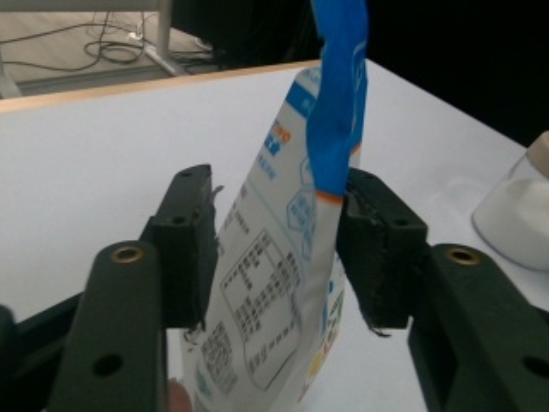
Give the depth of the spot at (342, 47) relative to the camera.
0.078 m
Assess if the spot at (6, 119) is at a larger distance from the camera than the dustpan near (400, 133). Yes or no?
no dustpan in view
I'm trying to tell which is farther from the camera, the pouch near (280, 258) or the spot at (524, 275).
the spot at (524, 275)
